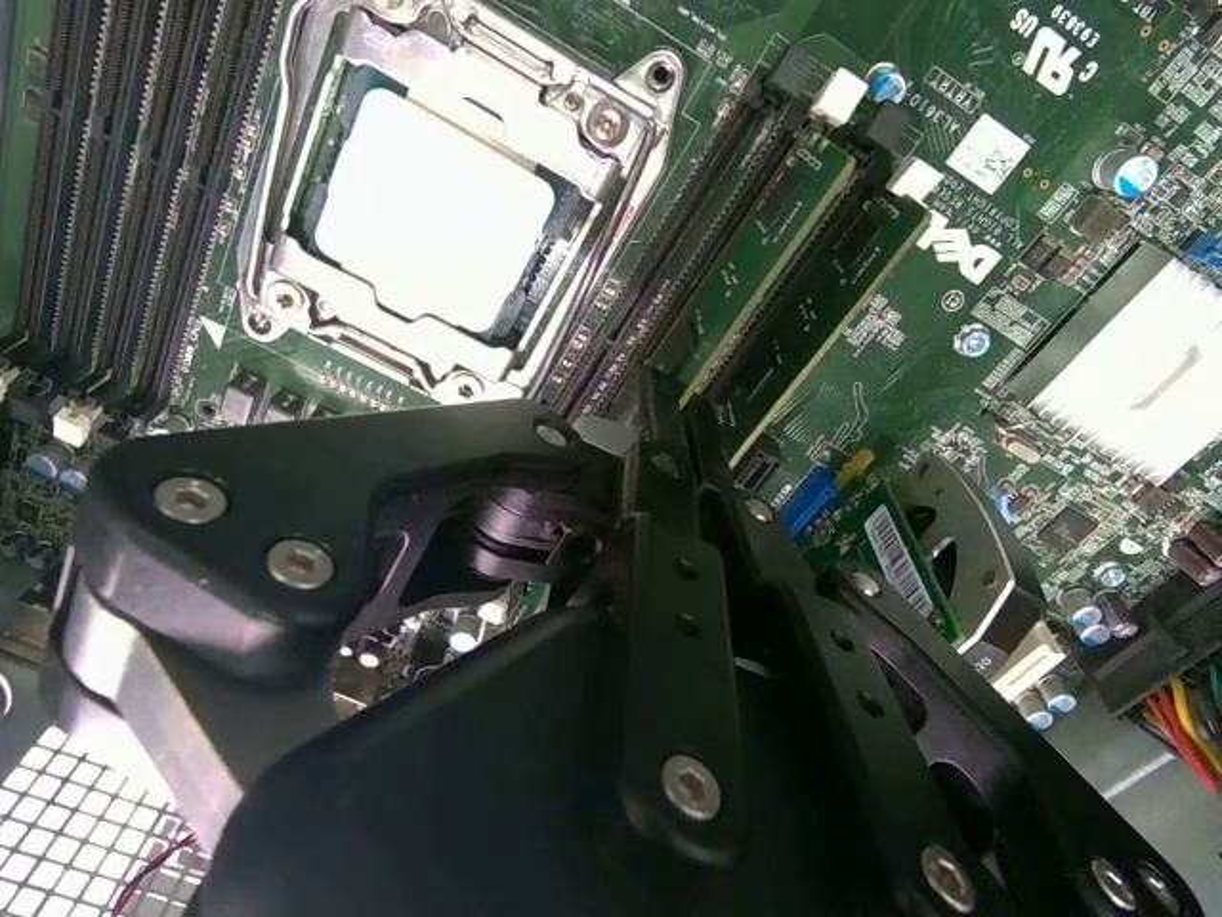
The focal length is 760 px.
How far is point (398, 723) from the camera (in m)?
0.07
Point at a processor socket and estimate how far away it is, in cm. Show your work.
Position in the image: (468, 172)
Endpoints: (269, 156), (620, 241)
Size in the image = √((620 − 269)² + (241 − 156)²) = 361 px
Real size ≈ 7.7 cm
Distance = focal length × real size / size in the image = 760 × 7.7 / 361 = 16.2 cm
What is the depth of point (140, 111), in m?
0.16
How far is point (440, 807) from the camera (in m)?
0.06
